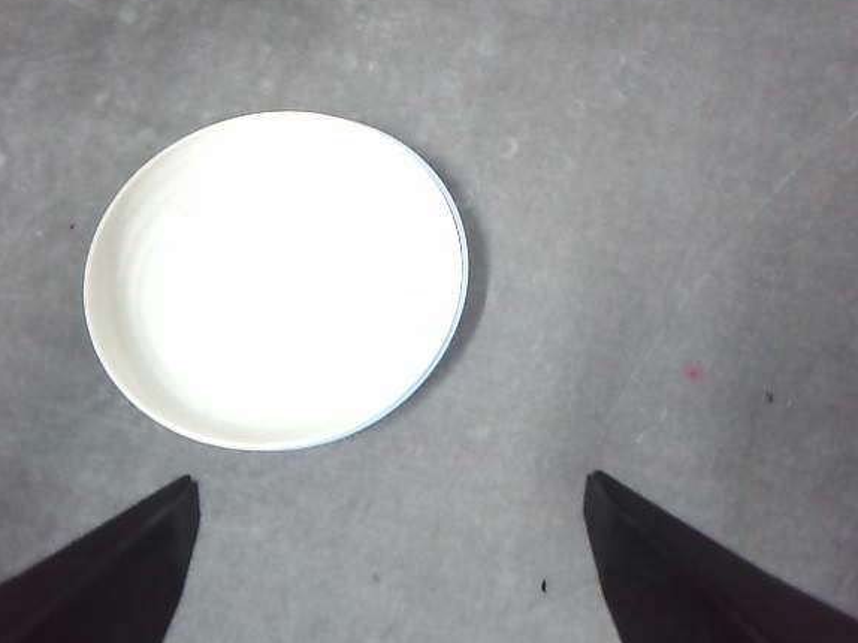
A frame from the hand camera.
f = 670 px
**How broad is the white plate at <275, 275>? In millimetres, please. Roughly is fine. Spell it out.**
two hundred eleven millimetres

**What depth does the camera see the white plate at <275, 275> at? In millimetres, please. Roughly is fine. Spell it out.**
three hundred ninety-two millimetres

